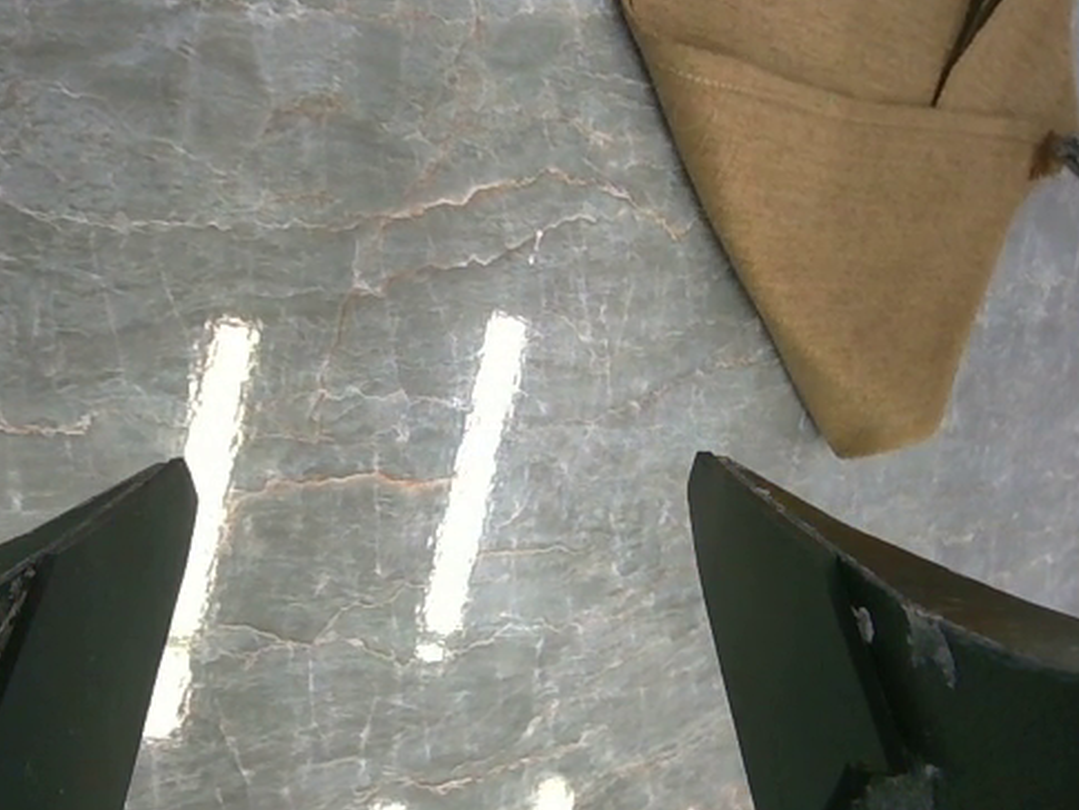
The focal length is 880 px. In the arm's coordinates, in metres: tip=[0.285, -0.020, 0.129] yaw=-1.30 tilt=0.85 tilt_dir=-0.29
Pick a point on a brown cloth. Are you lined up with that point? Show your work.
Brown cloth: at (848, 1)
Going straight down, the gripper lands at: (222, 368)
Offset right in the picture ≈ 0.271 m
Offset up in the picture ≈ 0.129 m
Picture right, in the arm's axes = (cos(yaw), sin(yaw)) = (cos(-1.30), sin(-1.30)) = (0.267, -0.964)
Picture up, in the arm's axes = (-sin(yaw), cos(yaw)) = (0.964, 0.267)
Move = offset right · picture right + offset up · picture up = 0.271 · (0.267, -0.964) + 0.129 · (0.964, 0.267) = (0.197, -0.227) m
New position = tip + move = (0.285, -0.020) + (0.197, -0.227) = (0.482, -0.247) m
Length of the move = √(0.197² + (-0.227)²) = 0.301 m
Lined up (within 0.02 m)? 0.301 ≥ 0.02, so no
